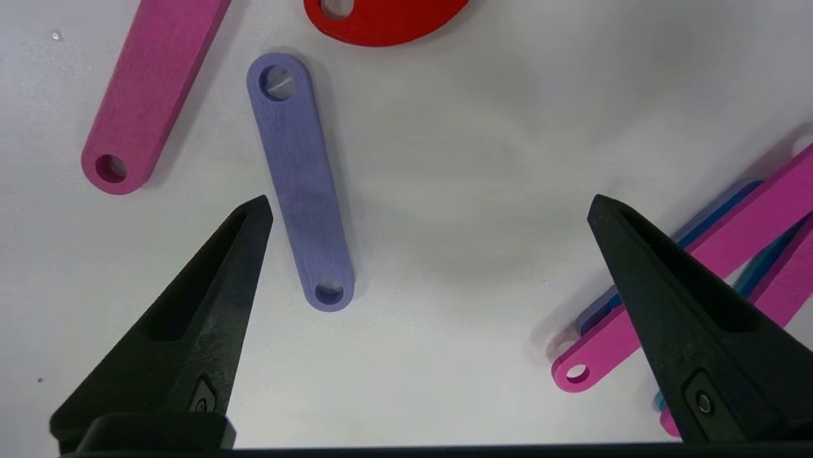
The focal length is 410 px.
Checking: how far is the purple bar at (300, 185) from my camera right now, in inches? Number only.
5.2
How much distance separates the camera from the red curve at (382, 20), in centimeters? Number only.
11.6
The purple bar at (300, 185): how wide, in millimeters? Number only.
19
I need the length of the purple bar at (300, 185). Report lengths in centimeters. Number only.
8.7
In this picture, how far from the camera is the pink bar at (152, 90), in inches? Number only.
4.6
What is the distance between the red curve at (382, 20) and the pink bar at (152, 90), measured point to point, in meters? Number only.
0.069
